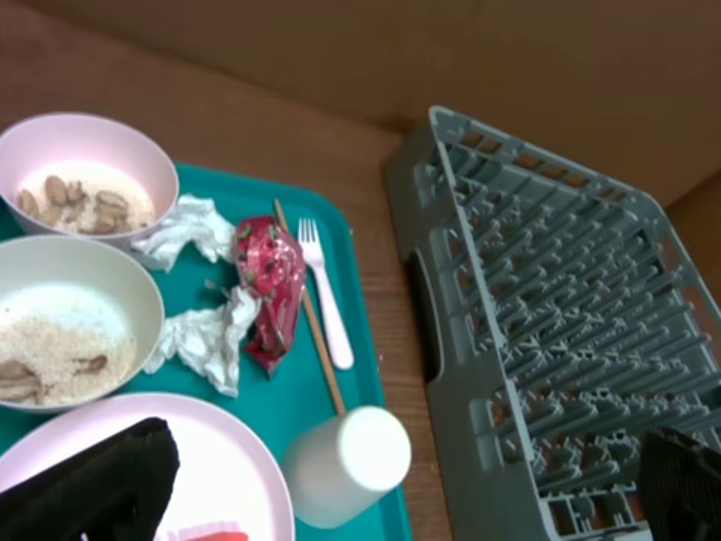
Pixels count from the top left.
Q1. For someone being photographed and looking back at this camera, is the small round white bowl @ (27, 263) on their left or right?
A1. right

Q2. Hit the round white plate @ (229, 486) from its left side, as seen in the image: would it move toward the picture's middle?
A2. yes

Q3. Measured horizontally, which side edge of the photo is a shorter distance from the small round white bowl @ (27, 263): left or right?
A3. left

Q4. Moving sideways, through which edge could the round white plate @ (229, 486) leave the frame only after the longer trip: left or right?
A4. right

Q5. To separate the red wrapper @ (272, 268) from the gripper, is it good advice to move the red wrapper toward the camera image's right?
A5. no

